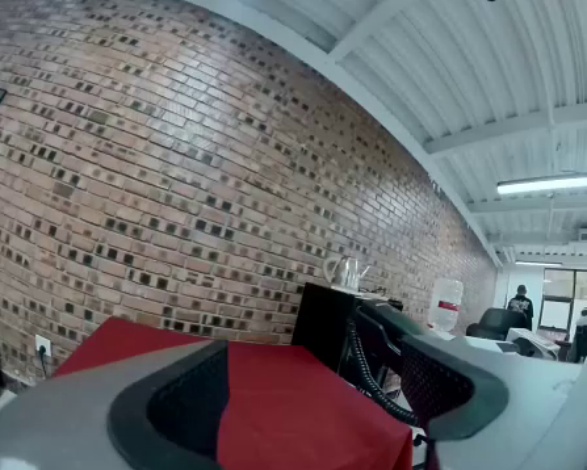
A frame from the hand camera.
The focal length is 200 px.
Checking: how far is the spot at pixel 205,315 from my camera right now? Roughly is fine.
Roughly 0.9 m.
Checking: how far is the red tablecloth at 288,427 from the spot at pixel 205,315? Roughly is fine.
approx 0.7 m
The red tablecloth at 288,427 — depth? Roughly is fine.
Its depth is about 0.3 m.
